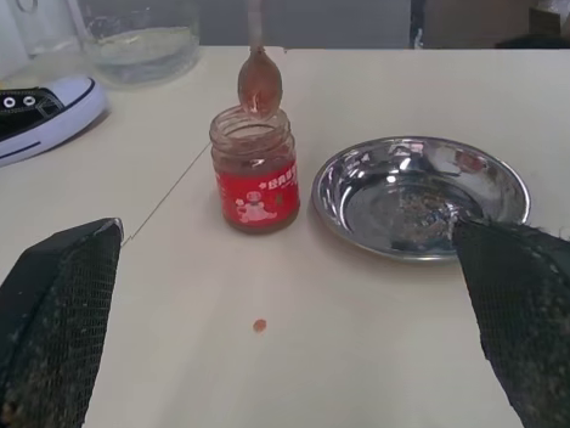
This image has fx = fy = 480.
closer to camera: the point at 338,289 or the steel plate at 419,192? Tell me briefly. Answer: The closer one is the point at 338,289.
What is the Euclidean distance between the point at 26,259 and the steel plate at 419,192? Round it. Tell me briefly. Answer: 32 cm
What's the as-the-crow-flies distance from the jam jar at 253,185 to the point at 206,389? Round it. Tell me briefly. Answer: Just about 13 cm.
Where along the depth axis is the point at 79,241, counting from the camera? Round it. Tell me briefly. Answer: The point at 79,241 sits about 8 cm away.
How far away from the viewer does the jam jar at 253,185 sit? Round it. Tell me briefly. Answer: The camera is 32 cm from the jam jar at 253,185.
What depth would a depth sensor at the camera report for the point at 30,54? Round it. Tell me briefly. Answer: Somewhere near 59 cm.
Tell me the distance from the camera to the point at 0,324. Round it. Tell me briefly. Answer: The camera is 6 cm from the point at 0,324.
Estimate how far from the lens the point at 176,58 is. Round it. Tell me briefly. Answer: 60 cm or so.
